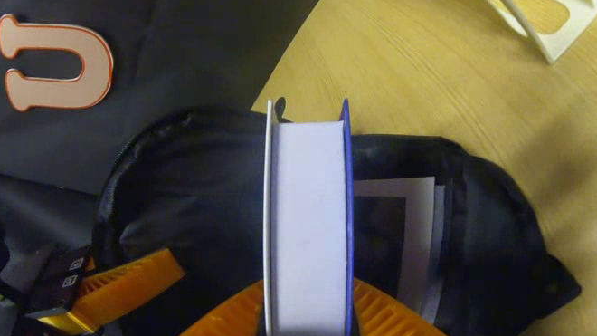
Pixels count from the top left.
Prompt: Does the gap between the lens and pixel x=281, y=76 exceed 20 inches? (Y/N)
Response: Y

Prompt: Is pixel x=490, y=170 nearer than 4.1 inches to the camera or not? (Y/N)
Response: N

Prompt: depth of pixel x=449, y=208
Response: approx. 8.3 inches

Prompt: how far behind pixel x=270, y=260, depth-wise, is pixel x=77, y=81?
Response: approx. 15.1 inches

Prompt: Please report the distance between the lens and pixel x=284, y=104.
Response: approx. 23.8 inches

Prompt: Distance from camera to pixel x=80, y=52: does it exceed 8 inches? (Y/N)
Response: Y

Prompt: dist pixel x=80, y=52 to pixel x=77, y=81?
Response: approx. 3.6 inches

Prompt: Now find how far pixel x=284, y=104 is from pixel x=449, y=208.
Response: approx. 18.2 inches

